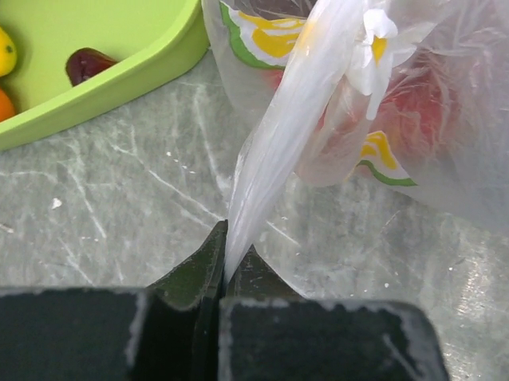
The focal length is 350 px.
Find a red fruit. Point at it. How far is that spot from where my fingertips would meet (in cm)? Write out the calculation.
Where the fingertips would meet: pixel (233, 232), depth: about 14.9 cm
Red fruit: pixel (89, 62), depth: about 28.6 cm
Forward = object depth - fingertip depth = 28.6 - 14.9 = 13.7 cm
Right of the fingertips: about -12.6 cm
Down from the fingertips: about -12.6 cm
Straight-line distance = sqrt(forward^2 + right^2 + down^2) = sqrt(13.7^2 + (-12.6)^2 + (-12.6)^2) = 22.5 cm
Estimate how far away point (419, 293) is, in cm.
24.4
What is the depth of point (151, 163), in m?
0.316
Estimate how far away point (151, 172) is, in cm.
31.6
